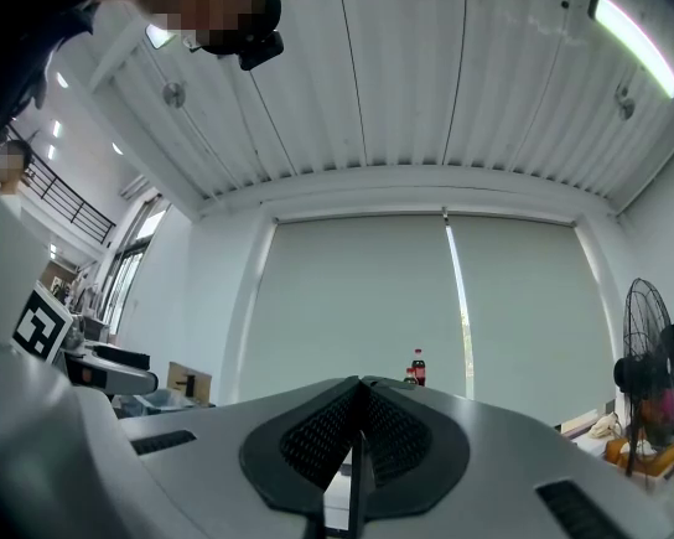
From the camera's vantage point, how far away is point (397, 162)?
1.553 m

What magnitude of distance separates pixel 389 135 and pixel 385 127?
7.9 centimetres

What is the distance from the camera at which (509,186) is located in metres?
1.278

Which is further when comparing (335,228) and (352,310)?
(335,228)

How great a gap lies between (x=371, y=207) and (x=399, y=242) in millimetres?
437

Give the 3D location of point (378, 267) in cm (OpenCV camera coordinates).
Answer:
(32.9, -2.2, 145.8)

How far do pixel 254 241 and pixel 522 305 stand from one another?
232.8 cm

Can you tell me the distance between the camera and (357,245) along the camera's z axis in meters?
1.597

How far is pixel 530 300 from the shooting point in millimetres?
1011

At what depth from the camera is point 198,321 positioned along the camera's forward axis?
1392 millimetres

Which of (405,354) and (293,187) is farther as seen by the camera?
(293,187)

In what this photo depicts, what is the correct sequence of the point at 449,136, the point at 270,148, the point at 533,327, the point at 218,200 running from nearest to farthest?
1. the point at 533,327
2. the point at 449,136
3. the point at 270,148
4. the point at 218,200

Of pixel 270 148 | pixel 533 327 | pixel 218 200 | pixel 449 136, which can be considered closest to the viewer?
pixel 533 327

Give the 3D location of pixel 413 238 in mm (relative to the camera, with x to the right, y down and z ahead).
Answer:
(646, -274, 1510)

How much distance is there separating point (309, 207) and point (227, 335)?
1.330 m

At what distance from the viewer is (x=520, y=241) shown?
1.251 metres

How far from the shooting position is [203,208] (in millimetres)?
2044

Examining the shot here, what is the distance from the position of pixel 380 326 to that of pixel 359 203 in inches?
43.82

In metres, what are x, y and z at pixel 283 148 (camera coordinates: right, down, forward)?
(-0.501, -1.089, 1.534)

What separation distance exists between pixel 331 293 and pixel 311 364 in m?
0.555

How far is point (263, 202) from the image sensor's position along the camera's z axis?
6.148 feet

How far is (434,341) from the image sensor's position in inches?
43.38

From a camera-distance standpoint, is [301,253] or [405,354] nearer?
[405,354]
